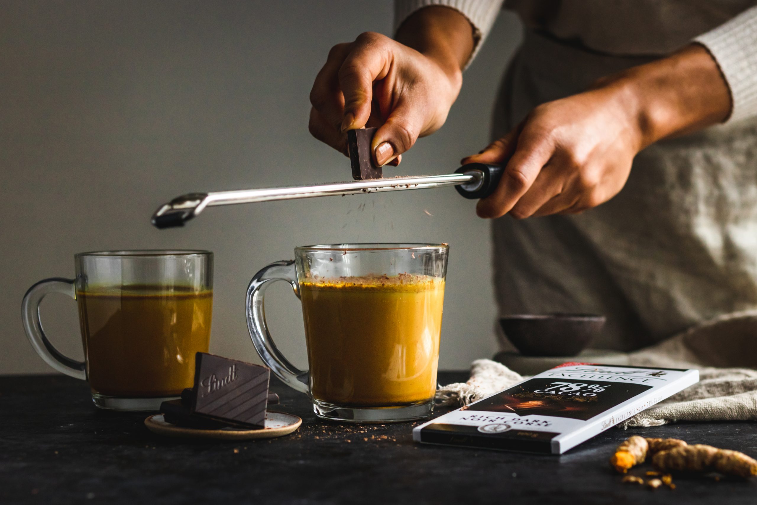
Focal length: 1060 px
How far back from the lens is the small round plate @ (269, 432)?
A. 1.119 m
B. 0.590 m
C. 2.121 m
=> B
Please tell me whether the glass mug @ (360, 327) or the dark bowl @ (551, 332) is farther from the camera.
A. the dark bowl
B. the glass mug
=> A
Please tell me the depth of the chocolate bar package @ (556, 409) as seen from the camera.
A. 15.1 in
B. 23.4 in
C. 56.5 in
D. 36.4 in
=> B
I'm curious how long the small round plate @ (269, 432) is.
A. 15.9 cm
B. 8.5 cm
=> B
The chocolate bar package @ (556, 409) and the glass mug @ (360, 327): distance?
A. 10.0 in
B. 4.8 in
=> B
